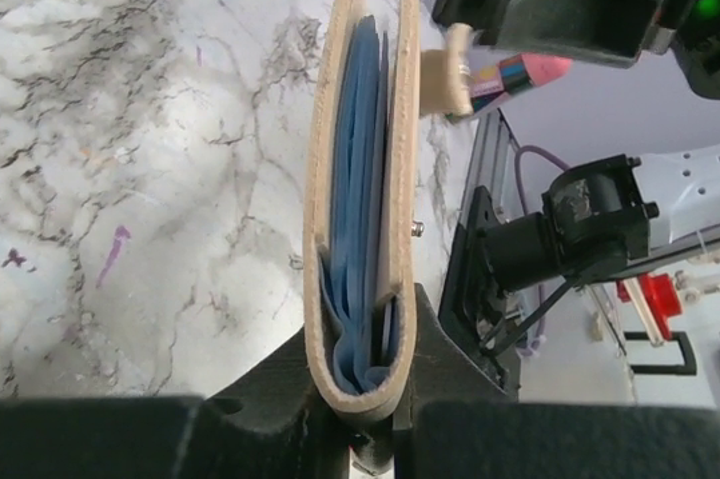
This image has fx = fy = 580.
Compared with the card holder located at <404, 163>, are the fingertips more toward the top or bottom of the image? bottom
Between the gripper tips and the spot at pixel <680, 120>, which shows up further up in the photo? the spot at pixel <680, 120>
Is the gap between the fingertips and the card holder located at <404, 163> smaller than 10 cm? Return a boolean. true
